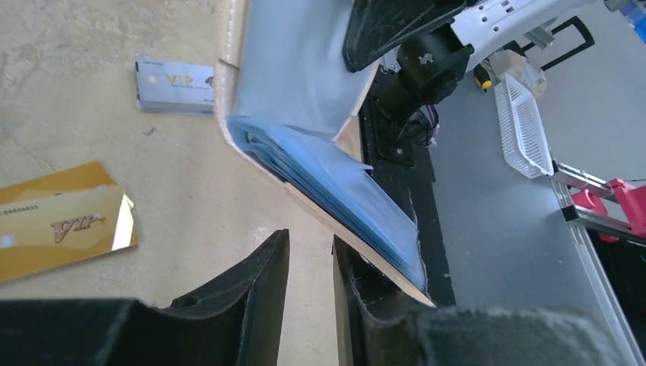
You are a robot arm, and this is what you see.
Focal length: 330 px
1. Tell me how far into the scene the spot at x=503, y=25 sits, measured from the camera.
Approximately 0.391 m.
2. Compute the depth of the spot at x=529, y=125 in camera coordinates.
Approximately 0.728 m.
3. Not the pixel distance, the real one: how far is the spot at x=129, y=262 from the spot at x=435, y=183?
Approximately 0.415 m.
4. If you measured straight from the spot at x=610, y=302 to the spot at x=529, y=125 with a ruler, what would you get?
Approximately 0.386 m.
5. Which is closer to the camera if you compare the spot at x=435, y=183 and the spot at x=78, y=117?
The spot at x=78, y=117.
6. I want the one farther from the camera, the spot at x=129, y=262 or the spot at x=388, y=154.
The spot at x=388, y=154.
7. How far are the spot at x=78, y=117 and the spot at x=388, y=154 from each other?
Approximately 0.362 m.
